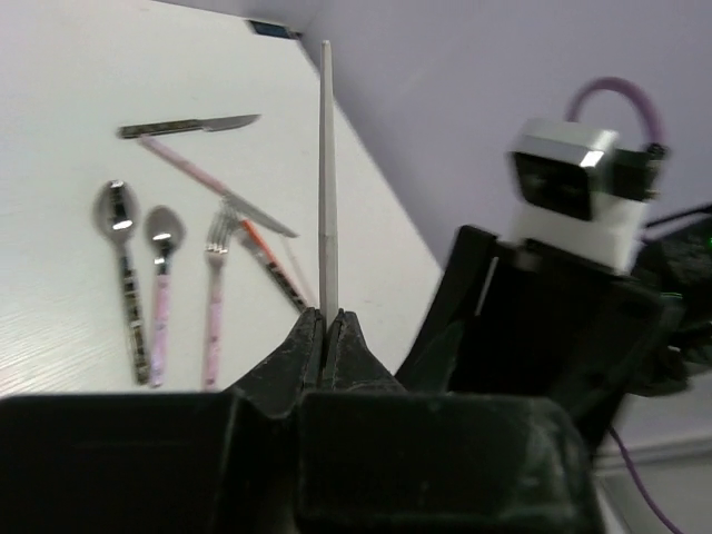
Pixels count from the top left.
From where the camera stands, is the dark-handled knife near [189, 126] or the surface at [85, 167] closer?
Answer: The surface at [85, 167].
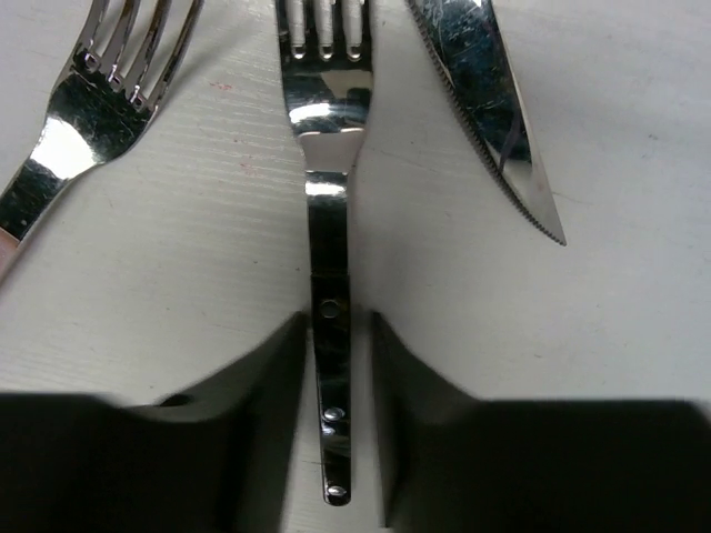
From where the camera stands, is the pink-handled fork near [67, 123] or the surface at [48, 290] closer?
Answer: The pink-handled fork near [67, 123].
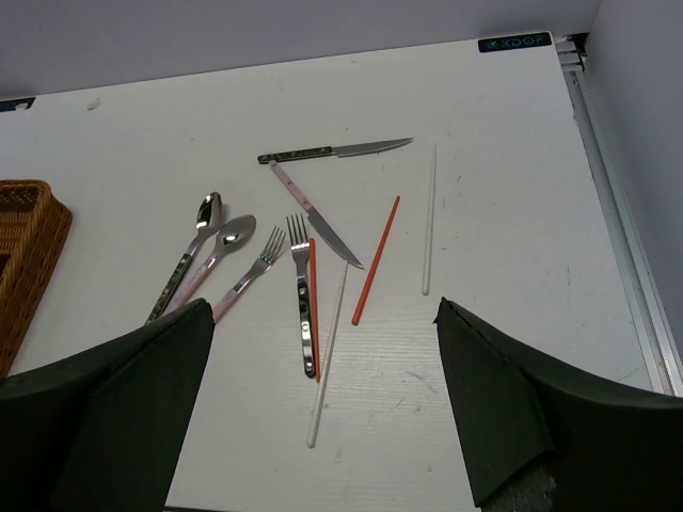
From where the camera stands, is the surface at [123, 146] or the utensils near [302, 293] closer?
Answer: The utensils near [302, 293].
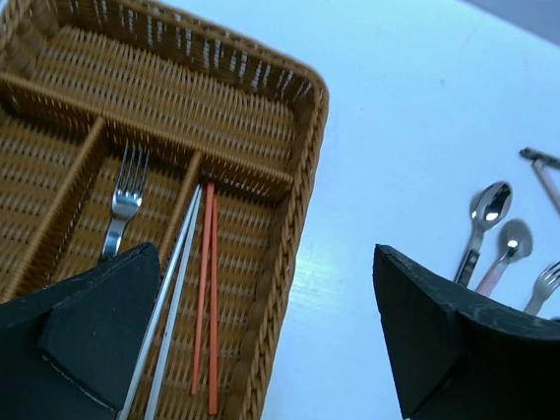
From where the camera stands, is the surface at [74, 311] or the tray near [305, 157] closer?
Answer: The surface at [74, 311].
